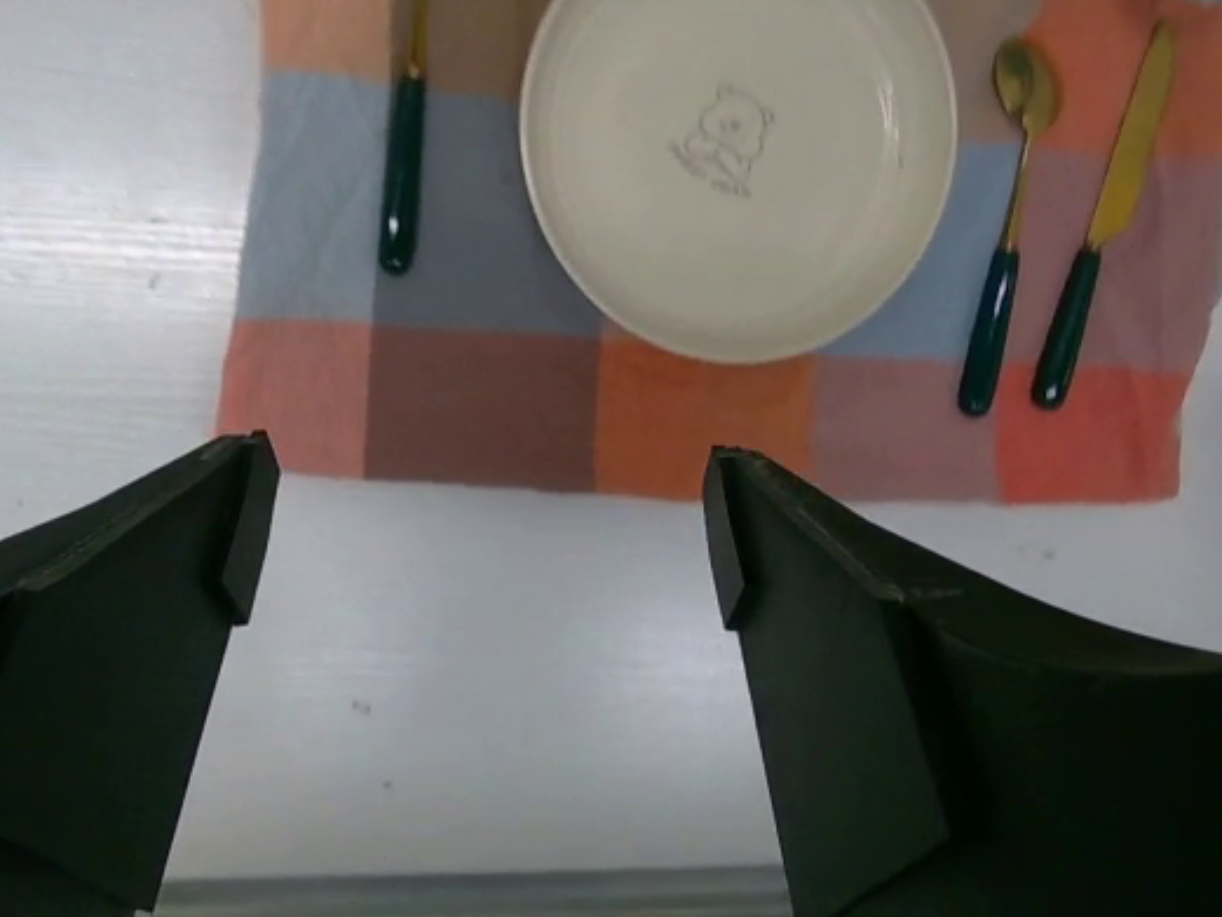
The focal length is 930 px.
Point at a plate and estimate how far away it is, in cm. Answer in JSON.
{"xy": [742, 118], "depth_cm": 41.5}
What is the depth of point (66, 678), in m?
0.090
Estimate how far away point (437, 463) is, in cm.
41.2
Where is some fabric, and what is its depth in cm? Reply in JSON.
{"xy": [460, 371], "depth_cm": 40.9}
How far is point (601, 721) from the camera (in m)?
0.442
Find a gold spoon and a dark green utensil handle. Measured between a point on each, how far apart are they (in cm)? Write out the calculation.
Gold spoon: pixel (1023, 71), depth ≈ 43.2 cm
Dark green utensil handle: pixel (1066, 336), depth ≈ 44.7 cm
Gap in the image plane ≈ 12.8 cm
Depth gap = 44.7 - 43.2 = 1.5 cm
Total distance = sqrt(gap in the image plane^2 + depth gap^2) = sqrt(12.8^2 + 1.5^2) = 12.9 cm
